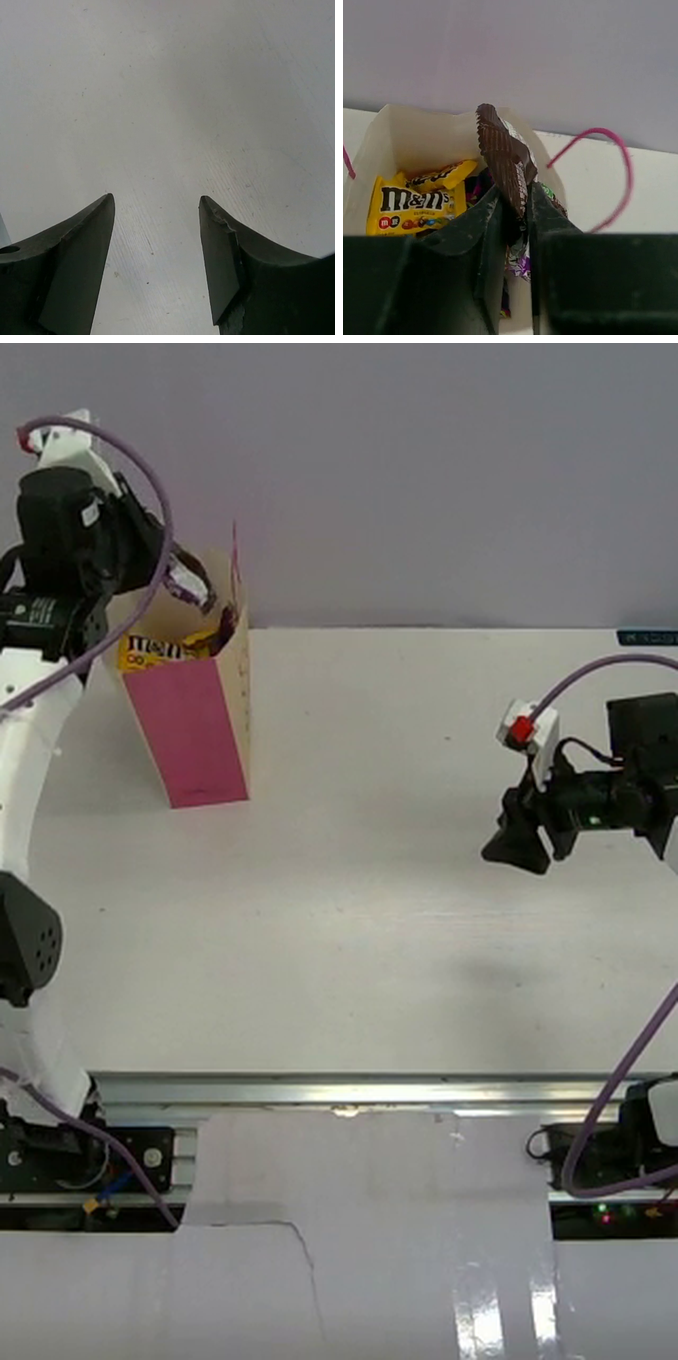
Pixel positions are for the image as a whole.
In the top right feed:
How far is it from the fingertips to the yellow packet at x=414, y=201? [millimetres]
Approximately 218 mm

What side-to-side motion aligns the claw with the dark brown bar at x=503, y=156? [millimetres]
Left by 5 mm

